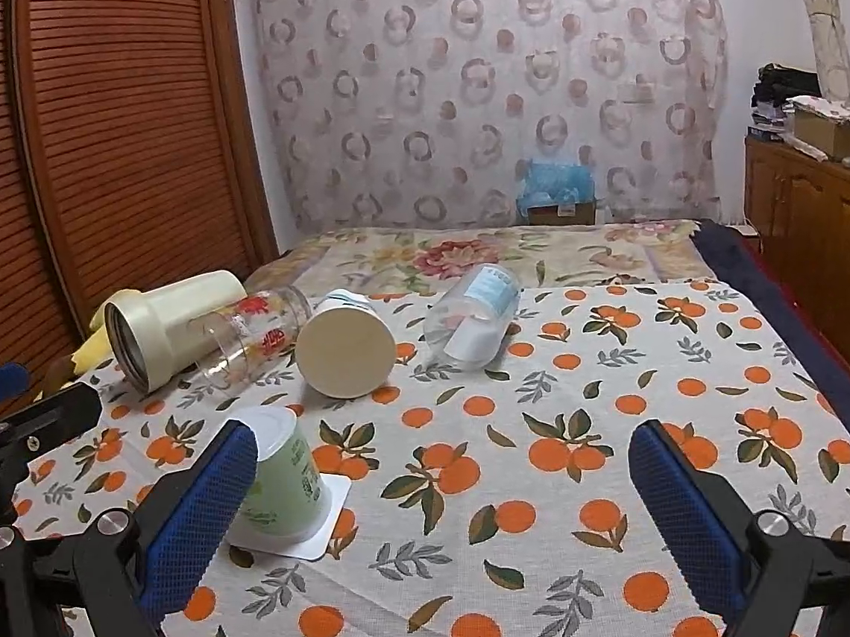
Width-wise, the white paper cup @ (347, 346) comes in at 6.9 cm.
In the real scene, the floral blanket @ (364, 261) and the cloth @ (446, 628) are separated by 129.3 cm, point to point.
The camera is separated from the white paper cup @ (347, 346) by 31.9 cm.
